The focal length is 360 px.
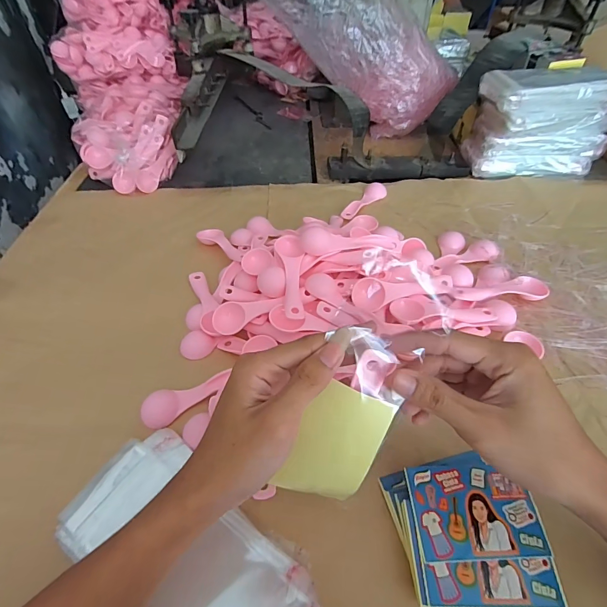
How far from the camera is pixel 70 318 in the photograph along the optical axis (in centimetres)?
42.6

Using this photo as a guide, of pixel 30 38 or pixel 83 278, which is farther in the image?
pixel 30 38

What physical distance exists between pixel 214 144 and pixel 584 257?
647 millimetres

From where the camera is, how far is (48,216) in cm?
55.1

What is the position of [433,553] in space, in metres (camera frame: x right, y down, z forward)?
(0.088, 0.169, 0.244)

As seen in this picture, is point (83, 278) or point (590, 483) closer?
point (590, 483)

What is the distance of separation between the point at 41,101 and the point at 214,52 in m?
0.838

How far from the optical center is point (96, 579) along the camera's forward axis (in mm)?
198

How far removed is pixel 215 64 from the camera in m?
0.754

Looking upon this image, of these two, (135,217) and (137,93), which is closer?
(135,217)

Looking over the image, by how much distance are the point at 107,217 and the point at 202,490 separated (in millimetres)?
482

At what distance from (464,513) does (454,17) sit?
106.9cm

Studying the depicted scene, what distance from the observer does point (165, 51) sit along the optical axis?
2.531ft

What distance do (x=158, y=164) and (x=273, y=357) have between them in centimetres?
51.0

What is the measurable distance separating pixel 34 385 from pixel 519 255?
23.00 inches

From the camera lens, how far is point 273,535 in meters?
0.270

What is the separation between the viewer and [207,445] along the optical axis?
0.706 feet

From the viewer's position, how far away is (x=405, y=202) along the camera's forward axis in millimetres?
562

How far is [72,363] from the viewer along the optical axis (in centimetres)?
39.7

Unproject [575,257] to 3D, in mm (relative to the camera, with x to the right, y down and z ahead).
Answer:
(348, -58, 462)

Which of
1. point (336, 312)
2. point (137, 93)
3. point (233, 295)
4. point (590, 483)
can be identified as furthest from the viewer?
point (137, 93)

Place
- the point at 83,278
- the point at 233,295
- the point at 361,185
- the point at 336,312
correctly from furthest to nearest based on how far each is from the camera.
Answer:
the point at 361,185 > the point at 83,278 > the point at 233,295 > the point at 336,312

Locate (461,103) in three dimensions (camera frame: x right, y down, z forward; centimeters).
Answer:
(26.5, -33.6, 60.6)
